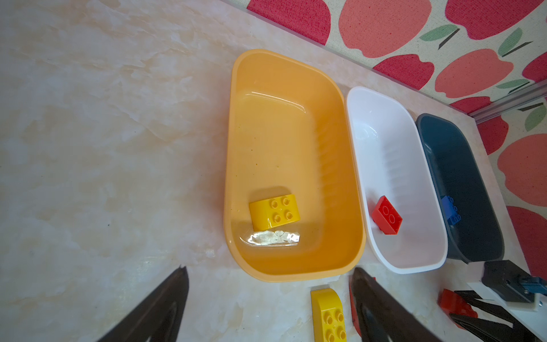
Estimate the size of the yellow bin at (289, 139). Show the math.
Real size ≈ 24.4 cm
Opposite edges: (294, 60), (294, 280)
Apparent size = 280 - 60 = 220 px
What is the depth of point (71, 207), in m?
0.18
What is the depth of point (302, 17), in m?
0.39
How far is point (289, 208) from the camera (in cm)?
23.9
